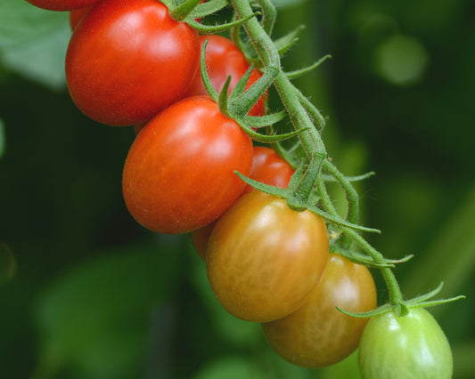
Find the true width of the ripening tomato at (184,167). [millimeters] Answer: 32 millimeters
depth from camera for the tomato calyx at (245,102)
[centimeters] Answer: 21.4 centimeters
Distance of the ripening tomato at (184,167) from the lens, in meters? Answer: 0.212 meters
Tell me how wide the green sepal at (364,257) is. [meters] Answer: 0.003 meters
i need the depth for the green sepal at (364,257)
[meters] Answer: 0.230 meters
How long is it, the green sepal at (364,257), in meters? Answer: 0.020 meters
